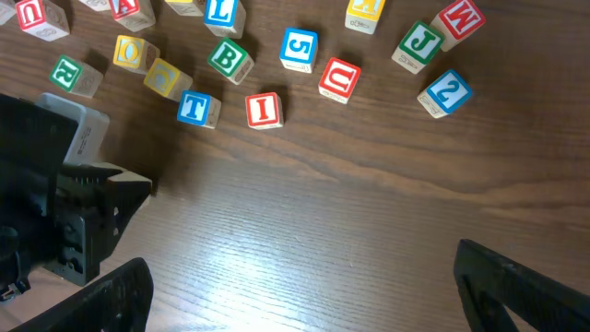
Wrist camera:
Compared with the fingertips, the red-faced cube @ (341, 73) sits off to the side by 43 millimetres right.
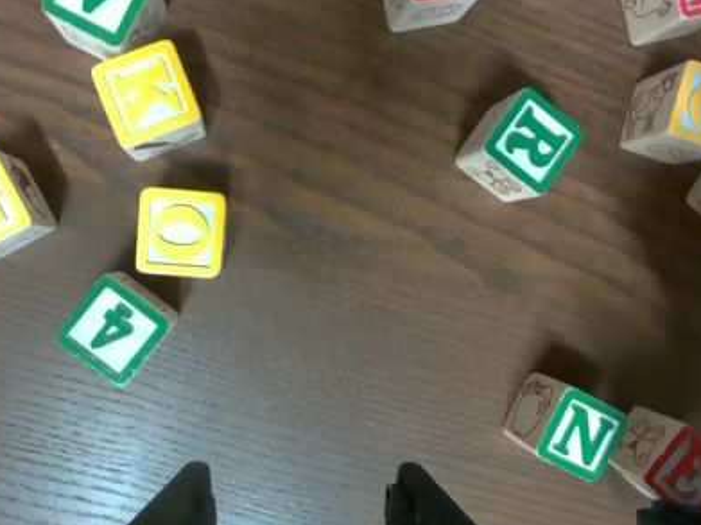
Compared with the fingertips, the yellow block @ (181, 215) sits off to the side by 39 millimetres left.
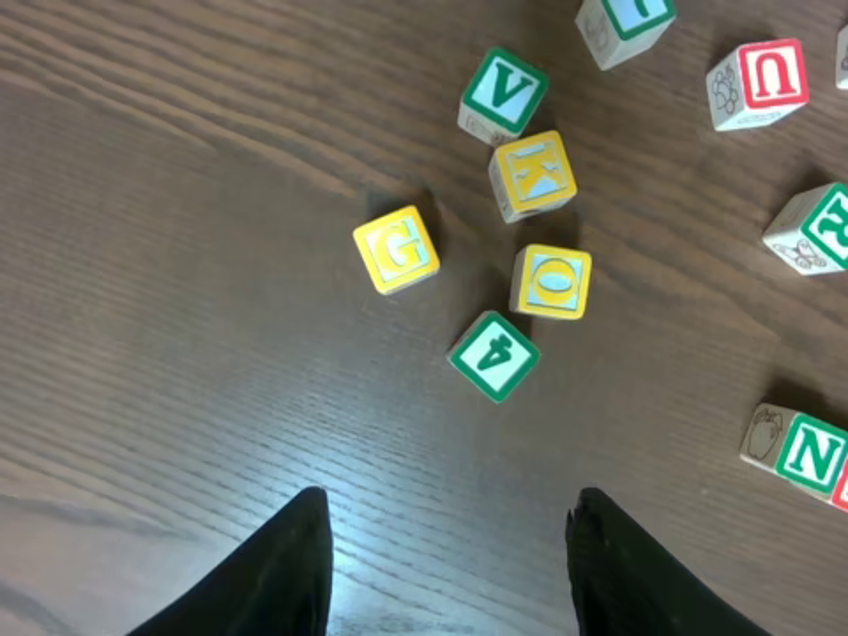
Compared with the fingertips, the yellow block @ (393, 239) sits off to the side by 22 millimetres left.
